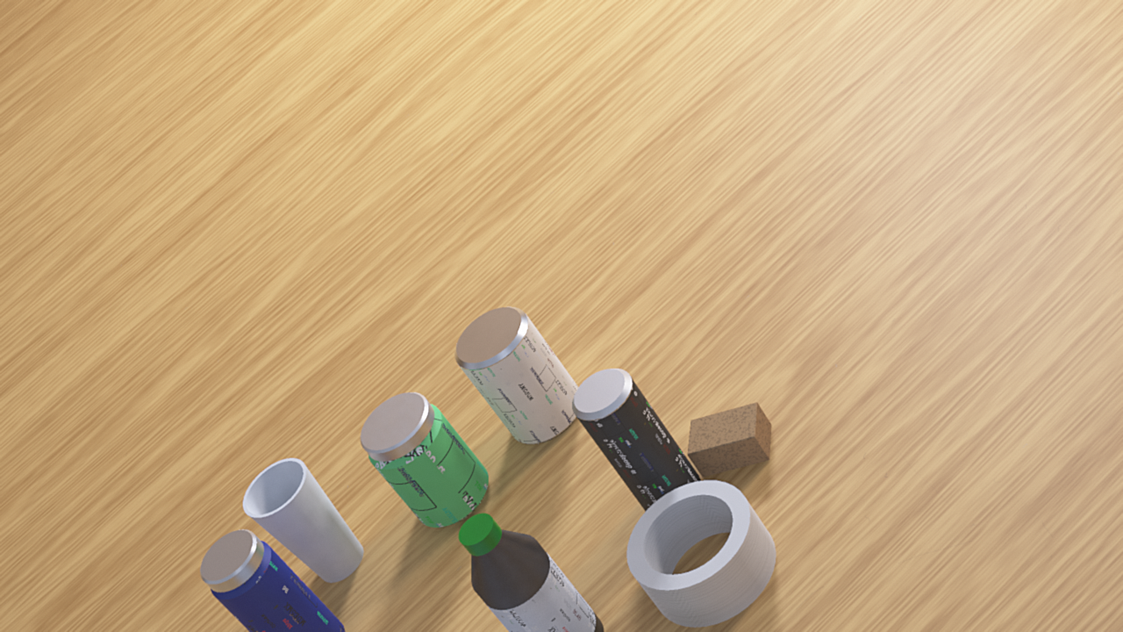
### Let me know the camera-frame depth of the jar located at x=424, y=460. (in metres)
1.55

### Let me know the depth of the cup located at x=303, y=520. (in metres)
1.57

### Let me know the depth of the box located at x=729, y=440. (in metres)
1.45

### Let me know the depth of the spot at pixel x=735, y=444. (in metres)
1.45

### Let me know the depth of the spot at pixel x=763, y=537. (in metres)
1.37

